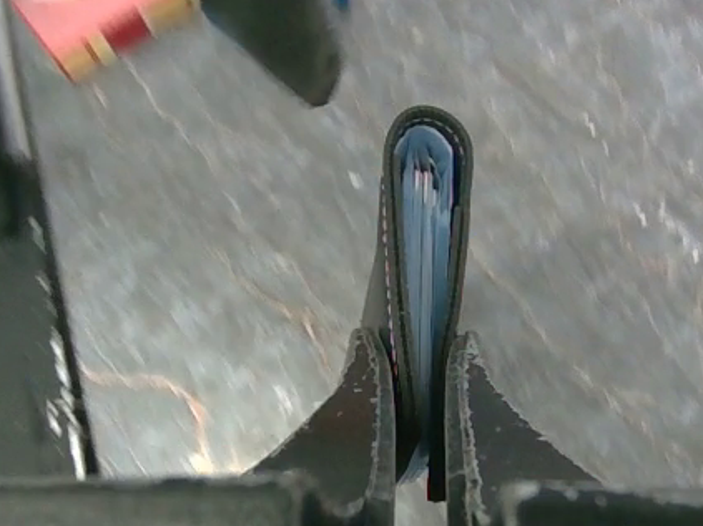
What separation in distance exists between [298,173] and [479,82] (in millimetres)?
116

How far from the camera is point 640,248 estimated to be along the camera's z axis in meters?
0.344

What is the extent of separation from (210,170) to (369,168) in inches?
3.49

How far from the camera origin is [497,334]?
1.105ft

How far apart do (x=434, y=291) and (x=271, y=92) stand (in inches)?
12.34

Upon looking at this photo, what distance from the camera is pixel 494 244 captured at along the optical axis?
0.358 m

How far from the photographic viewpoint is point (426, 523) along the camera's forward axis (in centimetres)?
9.3

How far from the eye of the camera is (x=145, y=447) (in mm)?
341

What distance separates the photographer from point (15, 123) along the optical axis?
44.0cm

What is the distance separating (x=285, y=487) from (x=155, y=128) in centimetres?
41.5

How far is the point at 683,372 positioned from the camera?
31.4 centimetres

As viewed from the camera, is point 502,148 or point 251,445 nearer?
point 251,445

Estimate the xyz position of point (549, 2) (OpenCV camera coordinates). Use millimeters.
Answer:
(120, -158, 425)

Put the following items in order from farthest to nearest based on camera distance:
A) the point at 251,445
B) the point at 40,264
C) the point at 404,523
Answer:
the point at 40,264 → the point at 251,445 → the point at 404,523

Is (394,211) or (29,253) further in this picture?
(29,253)

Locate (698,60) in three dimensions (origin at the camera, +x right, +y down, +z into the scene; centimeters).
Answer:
(19.8, -11.6, 38.9)

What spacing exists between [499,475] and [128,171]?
0.373 metres

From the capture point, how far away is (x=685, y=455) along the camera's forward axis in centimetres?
29.8

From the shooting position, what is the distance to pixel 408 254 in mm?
139

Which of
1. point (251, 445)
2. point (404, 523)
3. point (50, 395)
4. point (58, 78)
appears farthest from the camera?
point (58, 78)

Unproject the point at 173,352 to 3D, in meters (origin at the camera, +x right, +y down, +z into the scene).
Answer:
(-0.085, 0.044, 0.361)

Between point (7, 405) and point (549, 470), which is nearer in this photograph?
point (549, 470)

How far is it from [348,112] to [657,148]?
0.562ft
